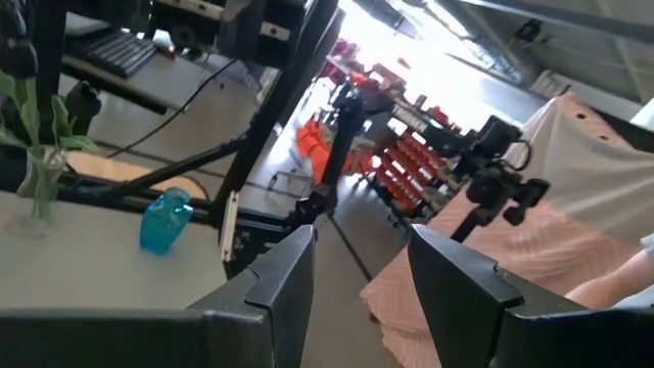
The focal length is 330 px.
> If the gripper's lateral error is its position minus the leaf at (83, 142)'s, with leftward positive in the camera view, is that error positive or negative?
negative
> Would turning the camera right swing it toward or away from the leaf?
away from
